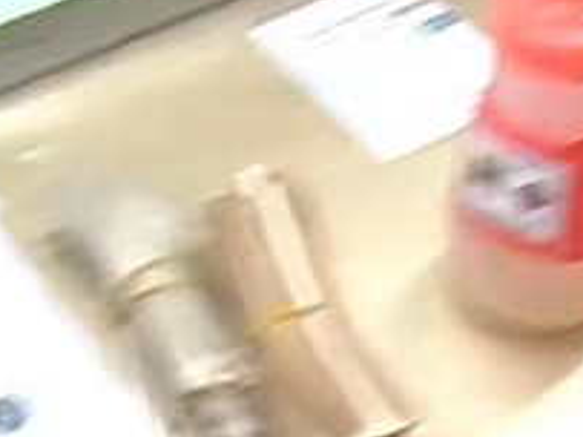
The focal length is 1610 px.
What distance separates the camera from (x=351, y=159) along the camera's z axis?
62.5cm

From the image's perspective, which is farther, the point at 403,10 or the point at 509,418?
the point at 403,10

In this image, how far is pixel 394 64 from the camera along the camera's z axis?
0.662m

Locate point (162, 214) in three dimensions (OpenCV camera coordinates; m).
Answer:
(-0.045, -0.002, 0.569)

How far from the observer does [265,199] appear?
0.566 m

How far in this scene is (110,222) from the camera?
56.8 centimetres

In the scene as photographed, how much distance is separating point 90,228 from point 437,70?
0.169m

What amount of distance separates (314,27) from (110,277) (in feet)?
0.585

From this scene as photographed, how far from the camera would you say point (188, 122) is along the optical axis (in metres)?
0.634

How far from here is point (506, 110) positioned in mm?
509

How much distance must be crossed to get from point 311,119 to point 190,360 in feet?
0.500

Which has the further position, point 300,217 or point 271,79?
point 271,79

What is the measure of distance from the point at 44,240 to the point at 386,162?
0.439ft

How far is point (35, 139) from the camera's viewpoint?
0.619 meters

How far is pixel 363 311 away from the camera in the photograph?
0.562m

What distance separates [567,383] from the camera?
548mm

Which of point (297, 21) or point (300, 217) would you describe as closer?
point (300, 217)

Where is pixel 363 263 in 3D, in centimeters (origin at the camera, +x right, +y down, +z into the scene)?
(2.6, 1.6, 58.0)

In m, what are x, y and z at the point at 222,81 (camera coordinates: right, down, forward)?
(-0.027, -0.055, 0.647)

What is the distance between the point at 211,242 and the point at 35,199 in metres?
0.084

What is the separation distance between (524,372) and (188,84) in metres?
0.186
